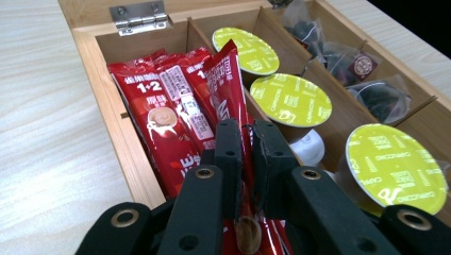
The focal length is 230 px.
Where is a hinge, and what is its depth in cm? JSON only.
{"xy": [138, 18], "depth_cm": 16.5}
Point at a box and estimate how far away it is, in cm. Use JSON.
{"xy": [198, 17], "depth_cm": 17.7}
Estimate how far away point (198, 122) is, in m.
0.13
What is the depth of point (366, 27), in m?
0.37
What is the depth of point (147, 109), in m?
0.12
